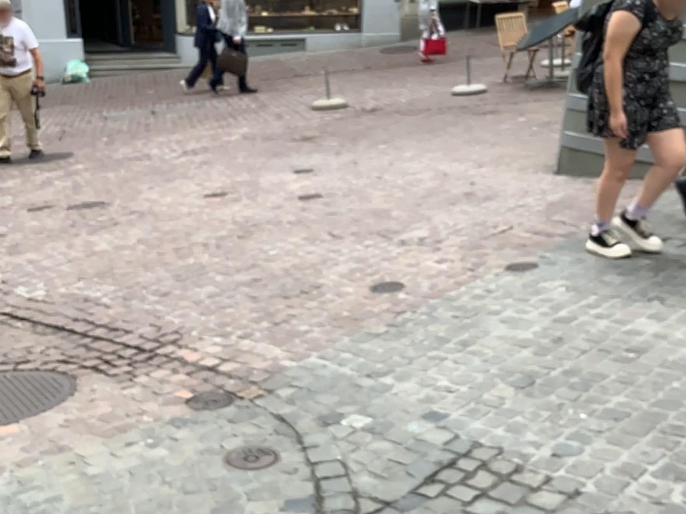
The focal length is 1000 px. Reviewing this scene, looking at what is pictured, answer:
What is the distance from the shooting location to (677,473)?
284cm

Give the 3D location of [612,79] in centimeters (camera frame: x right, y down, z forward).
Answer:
(127, -84, 468)

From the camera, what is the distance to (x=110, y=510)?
114 inches

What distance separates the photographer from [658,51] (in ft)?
14.9

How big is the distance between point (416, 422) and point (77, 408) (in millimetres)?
1364

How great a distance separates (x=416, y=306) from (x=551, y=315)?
26.7 inches

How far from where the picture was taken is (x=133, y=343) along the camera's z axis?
181 inches

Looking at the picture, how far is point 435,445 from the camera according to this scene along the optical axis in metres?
3.21

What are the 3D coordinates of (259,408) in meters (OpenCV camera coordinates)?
(-0.31, 0.56, 3.72)

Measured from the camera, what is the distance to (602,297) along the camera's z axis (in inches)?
174

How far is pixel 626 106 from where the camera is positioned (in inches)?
185

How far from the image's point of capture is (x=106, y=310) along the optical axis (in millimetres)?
4990

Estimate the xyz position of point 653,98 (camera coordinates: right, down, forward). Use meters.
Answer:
(1.46, -0.75, 4.65)

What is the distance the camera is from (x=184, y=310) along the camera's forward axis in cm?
492
